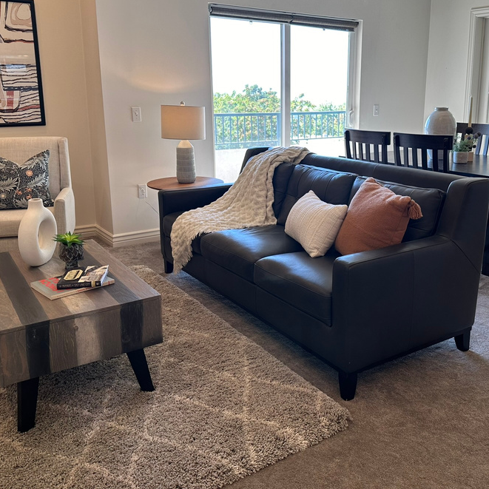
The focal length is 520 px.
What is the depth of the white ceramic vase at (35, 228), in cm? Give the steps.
Endpoints: (37, 198), (37, 266)
Physical size: about 32.3 cm
Apparent size = 266 - 198 = 68 px
Distance from the camera = focal length * physical size / apparent size = 520 * 32.3 / 68 = 247.0 cm
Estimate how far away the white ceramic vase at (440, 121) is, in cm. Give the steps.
Endpoints: (424, 123), (456, 123)
Physical size: about 23.9 cm
Apparent size = 456 - 424 = 32 px
Distance from the camera = focal length * physical size / apparent size = 520 * 23.9 / 32 = 388.4 cm
